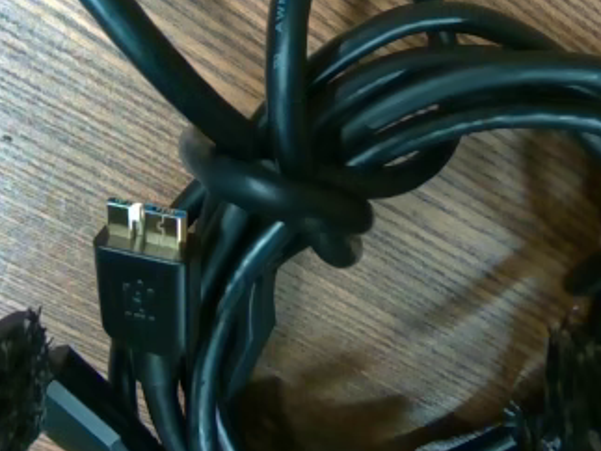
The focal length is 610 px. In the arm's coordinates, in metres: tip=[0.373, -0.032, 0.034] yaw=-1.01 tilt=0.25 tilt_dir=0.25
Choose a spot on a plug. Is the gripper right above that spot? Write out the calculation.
Plug: pixel (146, 256)
Going straight down, the gripper lands at: (292, 286)
Offset right in the picture: about -0.023 m
Offset up in the picture: about 0.018 m
Picture right, in the arm's axes = (cos(yaw), sin(yaw)) = (cos(-1.01), sin(-1.01)) = (0.532, -0.847)
Picture up, in the arm's axes = (-sin(yaw), cos(yaw)) = (0.847, 0.532)
Move = offset right * picture right + offset up * picture up = -0.023 * (0.532, -0.847) + 0.018 * (0.847, 0.532) = (0.003, 0.029) m
New position = tip + move = (0.373, -0.032) + (0.003, 0.029) = (0.376, -0.003) m
Distance to move = sqrt(0.003^2 + 0.029^2) = 0.029 m
Lined up (within 0.02 m)? 0.029 >= 0.02, so no
